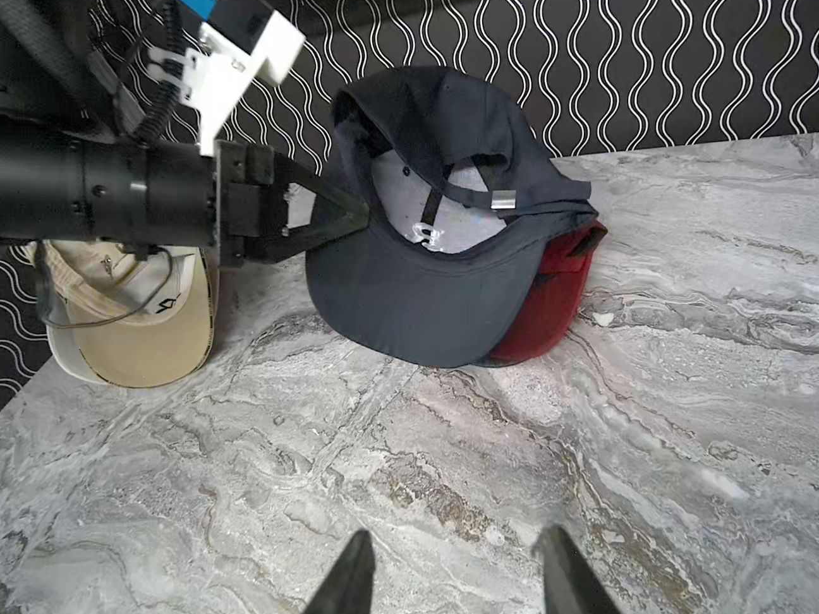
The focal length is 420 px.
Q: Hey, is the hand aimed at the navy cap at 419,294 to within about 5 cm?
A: No
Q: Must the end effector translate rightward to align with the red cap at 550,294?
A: Yes
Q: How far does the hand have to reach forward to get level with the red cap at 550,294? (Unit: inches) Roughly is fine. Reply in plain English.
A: Depth-wise, along the approach, the red cap at 550,294 lies in front of the fingers by 14 in.
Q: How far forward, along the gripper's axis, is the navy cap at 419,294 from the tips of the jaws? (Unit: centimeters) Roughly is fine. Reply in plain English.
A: The along-axis distance from the fingertips to the navy cap at 419,294 works out to 26 cm.
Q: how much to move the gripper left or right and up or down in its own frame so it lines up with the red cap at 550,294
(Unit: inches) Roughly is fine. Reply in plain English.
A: Aligning the claw with the red cap at 550,294 in the end effector's frame takes 4 in right and 4 in down.
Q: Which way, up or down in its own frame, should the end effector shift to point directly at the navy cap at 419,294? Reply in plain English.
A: In the gripper's own frame, pointing straight at the navy cap at 419,294 requires the gripper to move down.
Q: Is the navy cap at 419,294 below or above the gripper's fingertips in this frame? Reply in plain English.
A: In the frame, the navy cap at 419,294 is above the gripper's fingertips.
